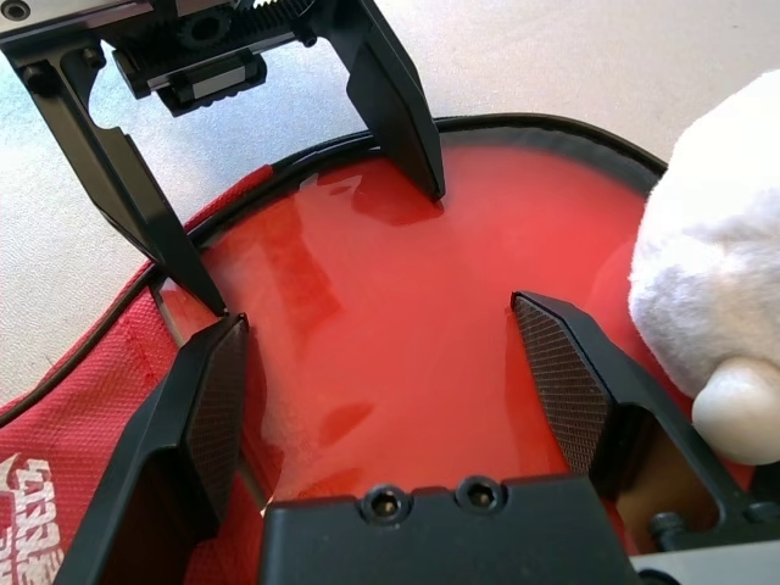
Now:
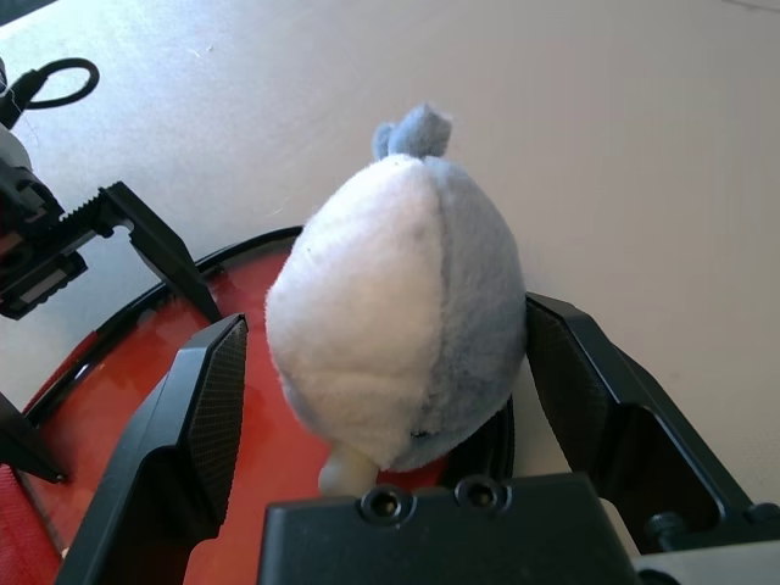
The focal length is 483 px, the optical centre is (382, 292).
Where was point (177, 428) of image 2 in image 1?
on the gripper
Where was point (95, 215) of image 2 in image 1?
[305, 6]
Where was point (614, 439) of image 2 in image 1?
on the gripper
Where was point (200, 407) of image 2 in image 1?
on the gripper
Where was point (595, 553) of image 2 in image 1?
on the gripper
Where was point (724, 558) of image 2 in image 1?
on the gripper
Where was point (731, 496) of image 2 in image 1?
on the gripper
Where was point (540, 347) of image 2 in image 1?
on the gripper
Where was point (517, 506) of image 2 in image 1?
on the gripper
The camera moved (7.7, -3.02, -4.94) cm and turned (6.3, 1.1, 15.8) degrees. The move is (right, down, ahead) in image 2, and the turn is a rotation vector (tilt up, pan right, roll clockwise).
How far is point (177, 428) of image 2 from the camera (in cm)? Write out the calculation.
Same point in image 1: it moves with the camera, so can't triangulate
Depth ~ 7.8 cm
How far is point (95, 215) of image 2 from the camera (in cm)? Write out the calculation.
Same point in image 1: (305, 6)
Lens distortion: small
With the camera's turn undone = (305, 6) rotated by (-6.3, -1.1, -15.8) degrees = (236, 103)
Disparity in x = 236 - 95 = 141 px
Pixels from centre = 236 - 382 = -146 px
Depth = (focal length * move right - pixels from centre * move ahead) / disparity = (483 * 7.7 - (-146) * (-4.94)) / 141 = (3719.1 - 721.24) / 141 = 2997.86 / 141 = 21.3 cm
